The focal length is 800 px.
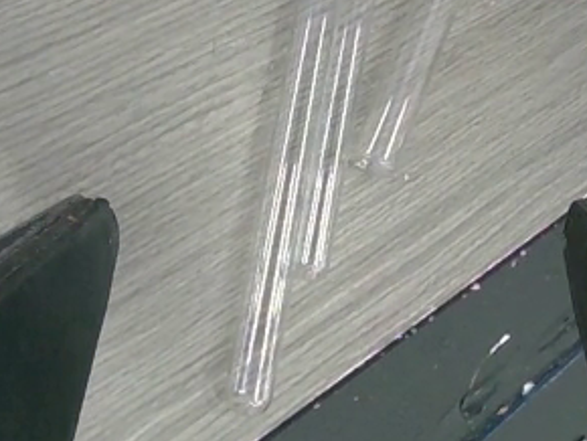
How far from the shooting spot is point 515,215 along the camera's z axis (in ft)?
1.188

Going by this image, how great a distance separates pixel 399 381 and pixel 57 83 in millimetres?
181

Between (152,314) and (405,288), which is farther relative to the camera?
(405,288)

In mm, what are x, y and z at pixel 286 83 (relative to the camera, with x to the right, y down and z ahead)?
(-3, -54, 309)

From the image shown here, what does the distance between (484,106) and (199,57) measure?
13.5 centimetres

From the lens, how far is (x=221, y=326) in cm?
30.4

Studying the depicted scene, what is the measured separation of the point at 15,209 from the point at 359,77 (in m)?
0.140

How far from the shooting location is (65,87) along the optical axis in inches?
10.78

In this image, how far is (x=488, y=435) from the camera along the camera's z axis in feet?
1.175

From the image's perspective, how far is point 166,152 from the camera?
0.291 metres

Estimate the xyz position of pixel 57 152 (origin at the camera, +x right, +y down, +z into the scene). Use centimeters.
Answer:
(-7.9, -2.3, 27.5)

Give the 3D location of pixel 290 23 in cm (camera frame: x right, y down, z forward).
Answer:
(-0.1, -7.8, 30.8)

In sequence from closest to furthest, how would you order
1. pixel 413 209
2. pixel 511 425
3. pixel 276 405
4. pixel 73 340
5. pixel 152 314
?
1. pixel 73 340
2. pixel 152 314
3. pixel 276 405
4. pixel 413 209
5. pixel 511 425

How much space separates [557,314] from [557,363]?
0.023 meters

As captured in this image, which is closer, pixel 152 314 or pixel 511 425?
pixel 152 314

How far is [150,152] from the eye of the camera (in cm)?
28.8

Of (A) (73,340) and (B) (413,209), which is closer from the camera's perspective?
(A) (73,340)

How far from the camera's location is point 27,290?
0.114 metres

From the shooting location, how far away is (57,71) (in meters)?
0.273

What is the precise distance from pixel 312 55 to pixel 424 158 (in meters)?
0.067

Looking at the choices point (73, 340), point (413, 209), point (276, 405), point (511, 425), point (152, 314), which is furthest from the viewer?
point (511, 425)

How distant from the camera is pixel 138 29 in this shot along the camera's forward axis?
0.283m

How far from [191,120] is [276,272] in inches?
2.62
